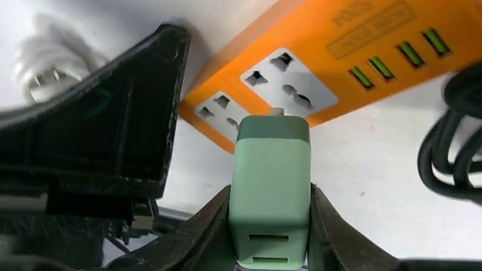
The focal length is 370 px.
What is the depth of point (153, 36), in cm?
18.6
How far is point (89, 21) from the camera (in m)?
0.222
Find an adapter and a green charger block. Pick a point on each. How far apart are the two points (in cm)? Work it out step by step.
Adapter: at (395, 13), depth ≈ 11.2 cm
Green charger block: at (269, 214), depth ≈ 11.6 cm
Difference across the image ≈ 7.2 cm
Depth difference = 11.6 − 11.2 = 0.4 cm
Straight-line distance = √(difference across the image² + depth difference²) = √(7.2² + 0.4²) = 7.2 cm
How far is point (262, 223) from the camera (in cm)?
11.7
